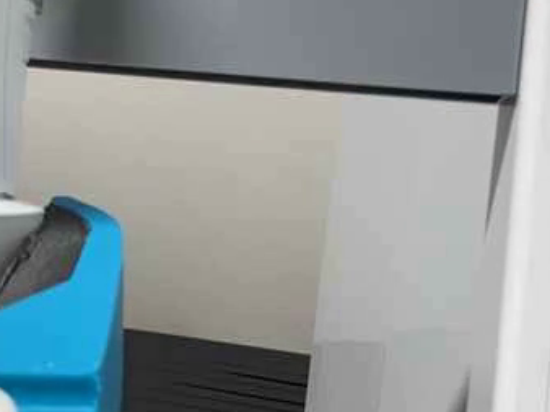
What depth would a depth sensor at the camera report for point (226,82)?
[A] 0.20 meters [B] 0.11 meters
[A]
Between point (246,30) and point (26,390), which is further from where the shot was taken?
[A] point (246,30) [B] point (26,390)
[A]
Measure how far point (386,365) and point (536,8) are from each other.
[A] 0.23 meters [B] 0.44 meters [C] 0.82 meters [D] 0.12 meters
[A]
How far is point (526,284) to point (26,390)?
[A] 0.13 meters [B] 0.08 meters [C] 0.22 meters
[A]
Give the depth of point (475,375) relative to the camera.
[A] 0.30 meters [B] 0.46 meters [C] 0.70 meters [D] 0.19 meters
[D]
